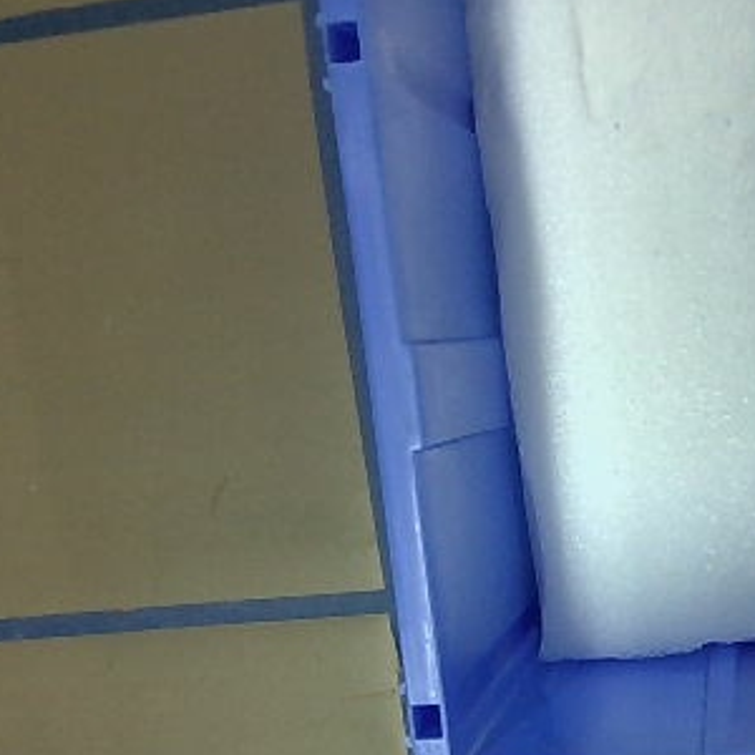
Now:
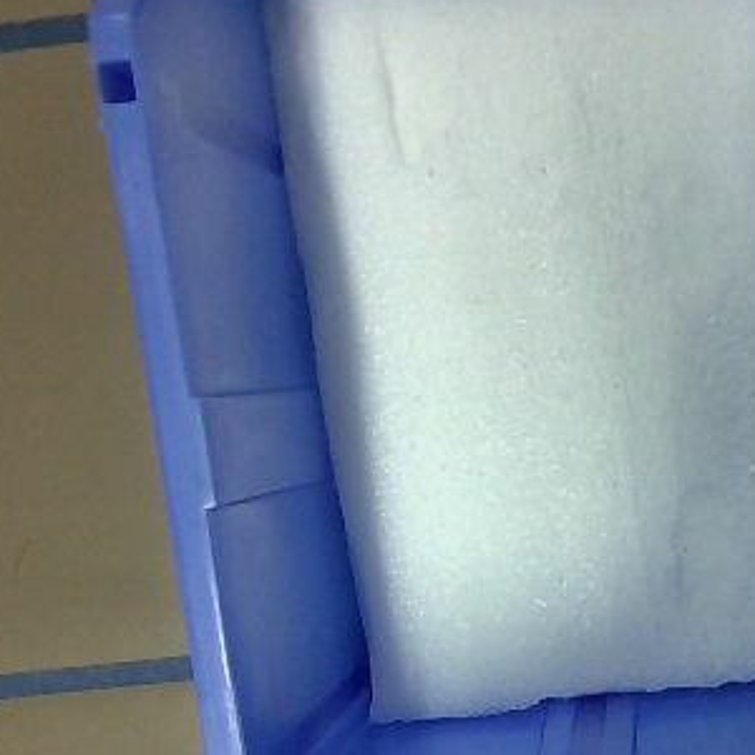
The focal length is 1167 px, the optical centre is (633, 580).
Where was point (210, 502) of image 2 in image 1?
[416, 443]
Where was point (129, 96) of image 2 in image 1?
[355, 56]
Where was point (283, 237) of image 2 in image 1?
[473, 190]
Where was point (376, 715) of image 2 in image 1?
[545, 654]
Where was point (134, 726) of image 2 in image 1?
[317, 655]
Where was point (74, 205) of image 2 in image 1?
[274, 158]
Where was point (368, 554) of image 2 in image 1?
[544, 498]
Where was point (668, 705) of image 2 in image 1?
out of view
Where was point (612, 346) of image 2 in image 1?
out of view
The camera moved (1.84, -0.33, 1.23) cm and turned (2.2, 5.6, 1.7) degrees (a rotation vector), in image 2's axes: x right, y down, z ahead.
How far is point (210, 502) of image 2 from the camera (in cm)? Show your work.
Same point in image 1: (416, 443)
Lens distortion: small
With the camera's turn undone = (416, 443) rotated by (-2.2, -5.6, -1.7) degrees = (293, 494)
Shift in x = 293 - 210 = 83 px
Pixels from centre = 293 - 633 = -340 px
Depth = (focal length × move right - pixels from centre × move ahead) / shift = (1167 × 1.84 - (-340) × 1.23) / 83 = (2147.28 - (-418.2)) / 83 = 2565.48 / 83 = 30.9 cm
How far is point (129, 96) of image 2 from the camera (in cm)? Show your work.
Same point in image 1: (355, 56)
Lens distortion: small
With the camera's turn undone = (355, 56) rotated by (-2.2, -5.6, -1.7) degrees = (222, 105)
Shift in x = 222 - 129 = 93 px
Pixels from centre = 222 - 633 = -411 px
Depth = (focal length × move right - pixels from centre × move ahead) / shift = (1167 × 1.84 - (-411) × 1.23) / 93 = (2147.28 - (-505.53)) / 93 = 2652.81 / 93 = 28.5 cm
